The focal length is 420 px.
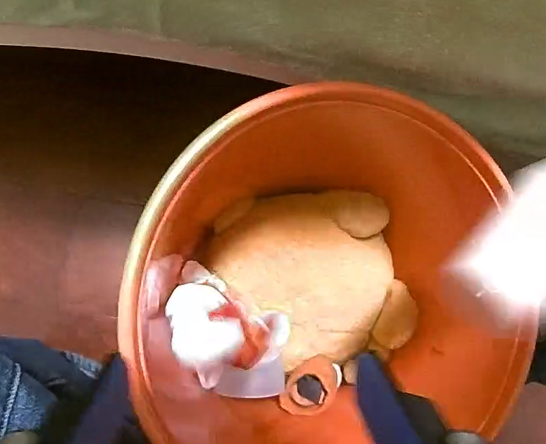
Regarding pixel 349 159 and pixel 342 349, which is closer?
pixel 349 159

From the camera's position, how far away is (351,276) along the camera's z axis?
1.087ft

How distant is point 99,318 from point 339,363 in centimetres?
24.9

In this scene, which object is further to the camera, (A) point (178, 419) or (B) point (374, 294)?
(B) point (374, 294)

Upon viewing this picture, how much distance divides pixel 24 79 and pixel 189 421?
439 mm

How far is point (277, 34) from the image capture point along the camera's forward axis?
0.192 m

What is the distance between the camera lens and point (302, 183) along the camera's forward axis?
1.073ft

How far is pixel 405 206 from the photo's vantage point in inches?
12.03

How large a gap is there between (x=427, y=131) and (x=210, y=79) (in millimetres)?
312

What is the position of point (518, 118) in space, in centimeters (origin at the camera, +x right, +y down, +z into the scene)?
(14.3, -6.3, 21.0)

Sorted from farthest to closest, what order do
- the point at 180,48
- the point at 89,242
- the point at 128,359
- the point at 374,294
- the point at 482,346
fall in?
the point at 89,242
the point at 374,294
the point at 482,346
the point at 180,48
the point at 128,359

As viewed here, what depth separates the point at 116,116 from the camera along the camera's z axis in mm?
440

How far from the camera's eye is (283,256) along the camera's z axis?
331 millimetres

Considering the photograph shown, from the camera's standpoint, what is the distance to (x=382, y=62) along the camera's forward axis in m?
0.197

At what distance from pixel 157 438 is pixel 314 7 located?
7.93 inches

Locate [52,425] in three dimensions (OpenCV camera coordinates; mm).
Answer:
(-47, 43, 74)

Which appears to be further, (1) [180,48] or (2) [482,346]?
(2) [482,346]

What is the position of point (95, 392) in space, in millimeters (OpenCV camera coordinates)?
(-43, 41, 90)

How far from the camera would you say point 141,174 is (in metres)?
0.437

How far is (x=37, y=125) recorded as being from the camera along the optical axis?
0.420 m

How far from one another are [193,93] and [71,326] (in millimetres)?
292

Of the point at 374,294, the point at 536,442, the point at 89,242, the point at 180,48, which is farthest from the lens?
the point at 536,442

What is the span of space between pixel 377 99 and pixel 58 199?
0.355 m
